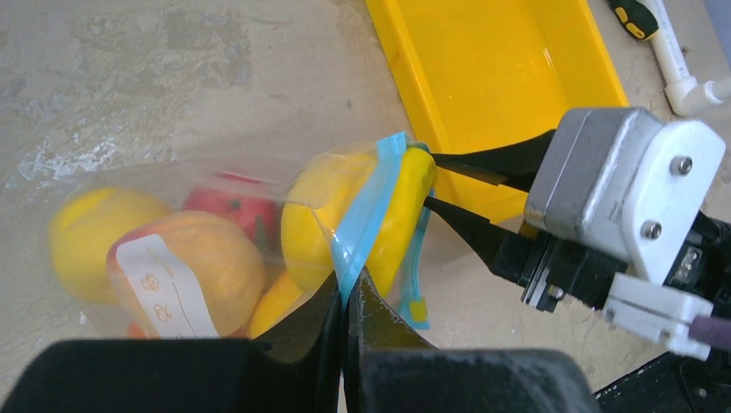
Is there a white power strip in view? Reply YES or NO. NO
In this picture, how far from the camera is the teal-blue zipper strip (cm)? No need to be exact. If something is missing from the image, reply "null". ~14 cm
